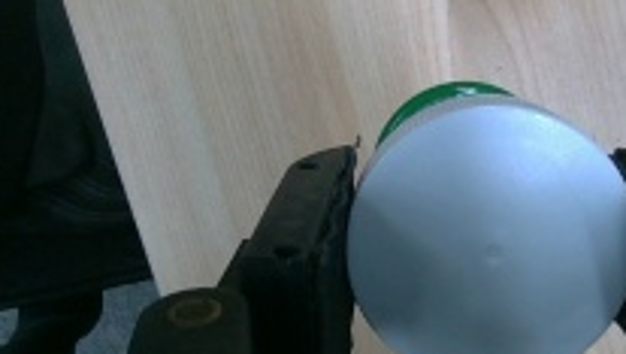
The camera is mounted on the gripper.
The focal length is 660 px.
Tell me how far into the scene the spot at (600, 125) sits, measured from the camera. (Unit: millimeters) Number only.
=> 219
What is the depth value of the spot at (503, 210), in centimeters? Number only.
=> 7.9
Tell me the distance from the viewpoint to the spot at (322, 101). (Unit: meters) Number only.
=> 0.234
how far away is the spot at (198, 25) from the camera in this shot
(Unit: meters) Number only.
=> 0.236
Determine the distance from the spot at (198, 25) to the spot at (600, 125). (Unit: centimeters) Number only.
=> 14.5
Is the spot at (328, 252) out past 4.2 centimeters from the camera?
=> yes
